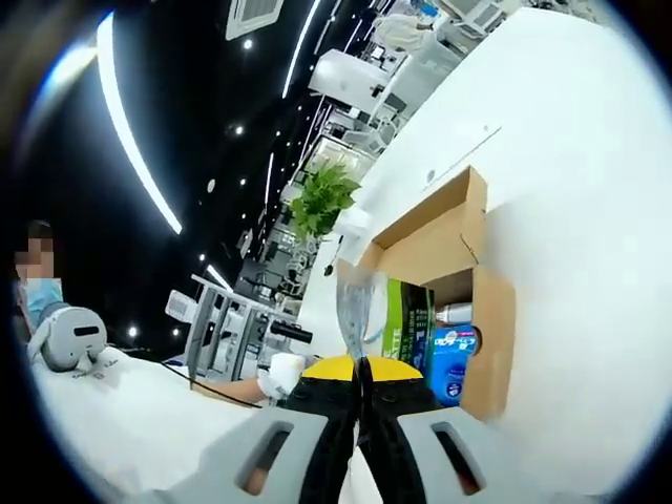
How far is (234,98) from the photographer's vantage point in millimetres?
2392

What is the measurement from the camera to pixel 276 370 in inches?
12.77

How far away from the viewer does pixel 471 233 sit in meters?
0.20

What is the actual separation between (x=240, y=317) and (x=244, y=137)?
310.1 cm

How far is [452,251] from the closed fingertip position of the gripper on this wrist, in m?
0.18

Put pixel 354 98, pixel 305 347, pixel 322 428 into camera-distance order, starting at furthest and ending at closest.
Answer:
pixel 354 98 > pixel 305 347 > pixel 322 428

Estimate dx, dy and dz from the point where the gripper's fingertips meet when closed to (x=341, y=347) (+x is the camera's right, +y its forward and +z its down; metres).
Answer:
(-0.044, 0.550, 0.238)

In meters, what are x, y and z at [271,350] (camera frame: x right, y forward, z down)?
(-0.923, 2.265, 1.072)

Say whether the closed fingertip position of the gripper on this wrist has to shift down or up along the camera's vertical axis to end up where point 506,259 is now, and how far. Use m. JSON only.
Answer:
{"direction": "up", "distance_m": 0.051}

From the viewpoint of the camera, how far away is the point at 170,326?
7.591 feet

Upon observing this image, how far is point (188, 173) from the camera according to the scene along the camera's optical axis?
2.26m

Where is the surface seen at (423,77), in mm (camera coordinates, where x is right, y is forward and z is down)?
(399, 882, -1001)

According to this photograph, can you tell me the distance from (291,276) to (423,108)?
5281 mm

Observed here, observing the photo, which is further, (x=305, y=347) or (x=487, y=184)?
(x=305, y=347)

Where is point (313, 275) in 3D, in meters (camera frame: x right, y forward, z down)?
(-0.316, 1.804, 0.155)

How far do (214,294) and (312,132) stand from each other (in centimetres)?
503.8

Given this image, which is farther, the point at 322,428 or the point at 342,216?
the point at 342,216

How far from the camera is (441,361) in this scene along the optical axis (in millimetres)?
219

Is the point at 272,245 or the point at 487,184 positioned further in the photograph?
the point at 272,245

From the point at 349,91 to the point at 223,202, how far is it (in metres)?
3.89

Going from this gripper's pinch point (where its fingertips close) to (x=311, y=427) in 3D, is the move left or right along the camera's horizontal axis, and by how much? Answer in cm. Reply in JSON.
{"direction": "left", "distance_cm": 2.4}

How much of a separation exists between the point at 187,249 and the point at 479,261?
3.72m

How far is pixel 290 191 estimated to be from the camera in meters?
5.58

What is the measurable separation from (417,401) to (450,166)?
20.78 inches

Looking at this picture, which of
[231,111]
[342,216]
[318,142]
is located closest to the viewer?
[342,216]

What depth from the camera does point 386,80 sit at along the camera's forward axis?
3.84m

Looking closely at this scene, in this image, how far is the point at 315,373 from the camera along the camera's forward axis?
0.09 metres
